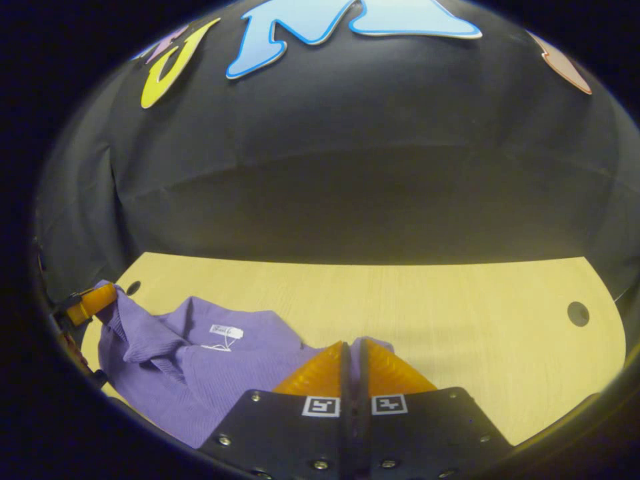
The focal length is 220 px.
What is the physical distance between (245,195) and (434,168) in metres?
0.269

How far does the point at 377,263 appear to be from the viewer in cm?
30.8

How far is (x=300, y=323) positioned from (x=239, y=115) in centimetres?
32.9

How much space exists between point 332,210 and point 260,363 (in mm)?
226

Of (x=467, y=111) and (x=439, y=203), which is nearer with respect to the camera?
(x=467, y=111)

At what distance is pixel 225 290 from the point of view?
1.005ft

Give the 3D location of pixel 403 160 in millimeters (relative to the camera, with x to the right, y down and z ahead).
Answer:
(90, -103, 212)

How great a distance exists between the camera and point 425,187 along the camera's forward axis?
22.2cm

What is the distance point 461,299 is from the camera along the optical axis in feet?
0.680

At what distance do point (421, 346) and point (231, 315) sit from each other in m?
0.230

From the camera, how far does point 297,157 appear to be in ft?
0.831

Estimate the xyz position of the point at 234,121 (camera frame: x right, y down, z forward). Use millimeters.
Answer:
(-136, -198, 254)

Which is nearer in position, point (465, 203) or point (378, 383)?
point (378, 383)

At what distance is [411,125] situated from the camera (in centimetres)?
18.5

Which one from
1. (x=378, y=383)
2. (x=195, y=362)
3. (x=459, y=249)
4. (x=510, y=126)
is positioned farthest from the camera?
(x=459, y=249)

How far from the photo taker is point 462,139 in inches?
6.75

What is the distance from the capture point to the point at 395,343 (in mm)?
184

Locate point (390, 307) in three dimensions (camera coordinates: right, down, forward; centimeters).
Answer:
(8.0, 9.0, 22.7)

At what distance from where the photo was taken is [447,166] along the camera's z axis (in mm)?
197

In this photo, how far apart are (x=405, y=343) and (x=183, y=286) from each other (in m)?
0.374

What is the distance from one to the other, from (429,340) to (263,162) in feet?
1.052

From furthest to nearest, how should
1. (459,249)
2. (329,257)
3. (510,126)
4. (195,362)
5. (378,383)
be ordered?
(329,257), (459,249), (195,362), (510,126), (378,383)

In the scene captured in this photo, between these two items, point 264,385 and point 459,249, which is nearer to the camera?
point 264,385
